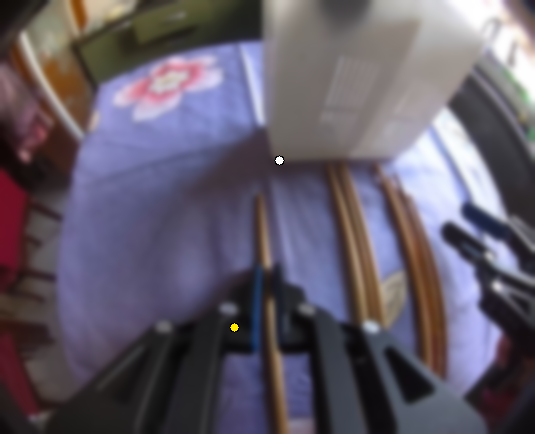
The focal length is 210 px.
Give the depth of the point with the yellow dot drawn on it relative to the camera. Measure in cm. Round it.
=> ~7 cm
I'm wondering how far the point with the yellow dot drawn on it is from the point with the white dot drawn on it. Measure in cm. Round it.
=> ~12 cm
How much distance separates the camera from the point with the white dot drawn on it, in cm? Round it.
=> ~16 cm
